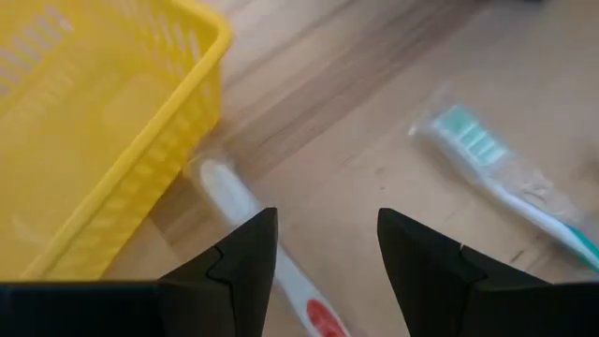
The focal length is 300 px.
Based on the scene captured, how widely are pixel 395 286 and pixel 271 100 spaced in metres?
0.102

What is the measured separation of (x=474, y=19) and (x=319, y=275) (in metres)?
0.160

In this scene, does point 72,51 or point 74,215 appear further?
point 72,51

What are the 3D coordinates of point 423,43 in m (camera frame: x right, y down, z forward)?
(0.065, -0.068, 0.161)

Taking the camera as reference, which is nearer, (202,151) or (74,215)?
(74,215)

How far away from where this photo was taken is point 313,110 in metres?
0.150

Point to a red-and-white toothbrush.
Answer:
[282, 272]

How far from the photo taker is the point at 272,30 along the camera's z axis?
0.161m

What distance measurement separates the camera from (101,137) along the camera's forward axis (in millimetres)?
143

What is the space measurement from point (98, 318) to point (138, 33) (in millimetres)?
124

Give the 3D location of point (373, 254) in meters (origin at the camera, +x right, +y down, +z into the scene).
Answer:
(0.032, 0.037, 0.135)

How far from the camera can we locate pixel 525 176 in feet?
0.475

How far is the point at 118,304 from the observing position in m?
0.035

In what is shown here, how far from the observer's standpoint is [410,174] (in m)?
0.144

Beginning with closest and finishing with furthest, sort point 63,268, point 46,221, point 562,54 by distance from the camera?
point 63,268
point 46,221
point 562,54

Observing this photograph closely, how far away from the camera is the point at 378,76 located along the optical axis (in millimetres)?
156

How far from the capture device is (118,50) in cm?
14.7

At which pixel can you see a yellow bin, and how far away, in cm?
(85, 132), 14.4 cm
